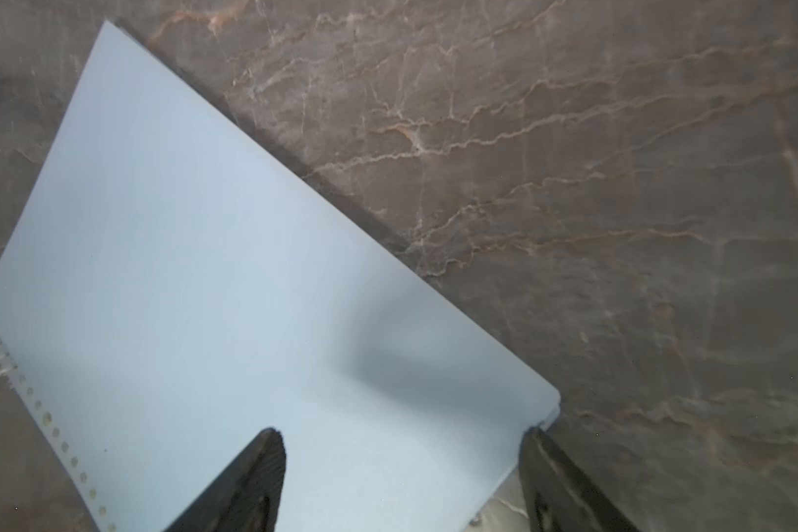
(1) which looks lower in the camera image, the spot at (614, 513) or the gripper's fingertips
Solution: The spot at (614, 513).
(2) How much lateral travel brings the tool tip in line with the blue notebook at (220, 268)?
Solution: Left 0.079m.
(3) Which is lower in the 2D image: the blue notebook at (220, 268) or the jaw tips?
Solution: The jaw tips.
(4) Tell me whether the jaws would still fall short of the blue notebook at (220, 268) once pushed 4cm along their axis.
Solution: Yes.
